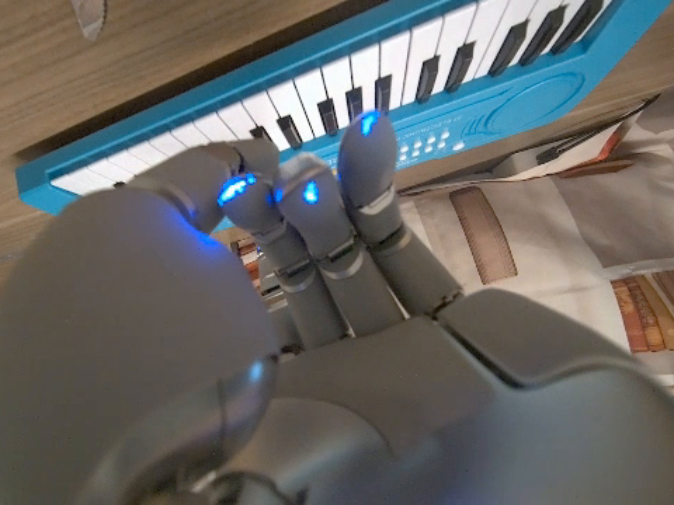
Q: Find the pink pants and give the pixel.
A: The camera can't see the pink pants from here.
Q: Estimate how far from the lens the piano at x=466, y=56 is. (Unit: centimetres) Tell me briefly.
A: Somewhere near 20.4 cm.
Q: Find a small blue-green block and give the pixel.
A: I can't tell, because I don't see any small blue-green block.
